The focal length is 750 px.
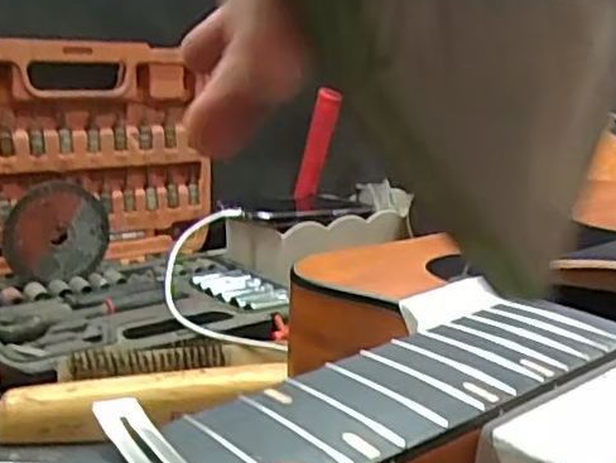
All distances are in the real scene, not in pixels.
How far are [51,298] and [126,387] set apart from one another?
191 mm

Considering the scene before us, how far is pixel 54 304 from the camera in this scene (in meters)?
0.582

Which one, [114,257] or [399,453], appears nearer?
[399,453]

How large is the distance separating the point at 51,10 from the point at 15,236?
0.622 feet

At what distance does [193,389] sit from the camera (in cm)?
43.2

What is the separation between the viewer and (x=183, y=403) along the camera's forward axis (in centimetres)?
42.8

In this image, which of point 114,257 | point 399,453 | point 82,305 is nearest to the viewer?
point 399,453

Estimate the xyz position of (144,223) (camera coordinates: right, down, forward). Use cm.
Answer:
(-15.0, -0.7, 69.0)

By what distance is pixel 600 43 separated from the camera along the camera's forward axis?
19.6 cm

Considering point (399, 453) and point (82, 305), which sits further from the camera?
point (82, 305)

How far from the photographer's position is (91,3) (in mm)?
644

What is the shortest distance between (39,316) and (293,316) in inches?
10.23

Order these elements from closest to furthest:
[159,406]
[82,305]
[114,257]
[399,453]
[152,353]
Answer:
[399,453] → [159,406] → [152,353] → [82,305] → [114,257]

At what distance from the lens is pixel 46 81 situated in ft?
2.005

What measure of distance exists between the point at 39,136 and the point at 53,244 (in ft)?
0.292

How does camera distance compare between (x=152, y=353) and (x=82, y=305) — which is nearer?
(x=152, y=353)

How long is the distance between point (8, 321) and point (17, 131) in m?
0.166

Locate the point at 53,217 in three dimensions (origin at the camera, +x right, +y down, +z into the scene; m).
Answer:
(-0.208, -0.011, 0.611)

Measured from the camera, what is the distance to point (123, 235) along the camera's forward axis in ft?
2.237

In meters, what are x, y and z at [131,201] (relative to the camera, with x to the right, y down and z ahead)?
(-0.160, -0.027, 0.680)

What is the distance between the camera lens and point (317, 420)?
0.223 meters

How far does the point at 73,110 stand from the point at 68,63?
0.040 meters

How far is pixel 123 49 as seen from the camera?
642 millimetres
